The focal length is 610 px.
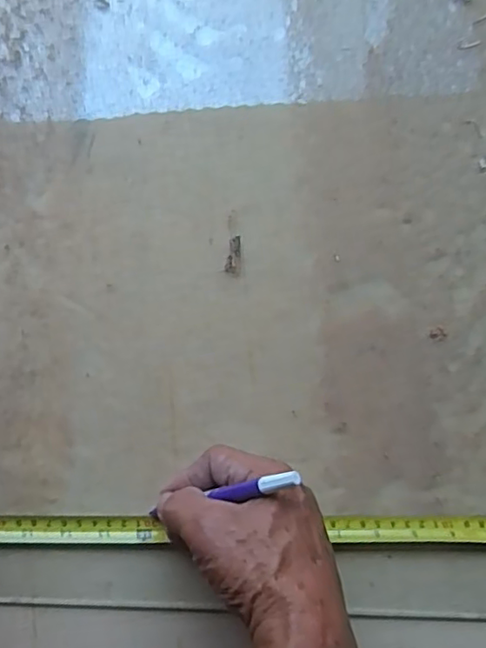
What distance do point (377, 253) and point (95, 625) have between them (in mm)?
322

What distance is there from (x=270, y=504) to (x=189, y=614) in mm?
129

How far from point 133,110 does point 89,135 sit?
4.0 cm

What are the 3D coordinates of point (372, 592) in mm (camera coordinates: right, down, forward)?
(82, 177, 417)

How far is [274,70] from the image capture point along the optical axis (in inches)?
18.48

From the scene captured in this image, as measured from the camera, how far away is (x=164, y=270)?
43.6 centimetres

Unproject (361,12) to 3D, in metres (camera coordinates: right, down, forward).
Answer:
(0.088, -0.242, 0.486)

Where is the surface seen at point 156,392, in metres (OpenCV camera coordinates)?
(-0.063, 0.048, 0.420)

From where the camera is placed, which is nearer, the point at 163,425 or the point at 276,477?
the point at 276,477

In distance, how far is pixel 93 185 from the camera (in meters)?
0.434

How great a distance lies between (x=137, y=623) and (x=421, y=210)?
0.351 metres

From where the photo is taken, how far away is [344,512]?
1.382ft

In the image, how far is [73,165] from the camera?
0.431 meters

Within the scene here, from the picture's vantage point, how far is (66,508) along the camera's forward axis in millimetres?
394

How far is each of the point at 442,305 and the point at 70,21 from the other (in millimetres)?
351

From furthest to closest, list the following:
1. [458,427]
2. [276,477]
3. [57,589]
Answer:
[458,427]
[57,589]
[276,477]

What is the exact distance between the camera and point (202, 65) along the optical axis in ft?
1.516

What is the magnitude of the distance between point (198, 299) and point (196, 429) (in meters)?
0.091

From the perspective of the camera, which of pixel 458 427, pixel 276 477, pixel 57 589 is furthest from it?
pixel 458 427

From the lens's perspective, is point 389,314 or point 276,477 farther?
point 389,314

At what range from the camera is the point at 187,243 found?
44.2 cm

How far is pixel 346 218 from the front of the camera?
461mm

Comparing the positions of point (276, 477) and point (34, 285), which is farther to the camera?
point (34, 285)
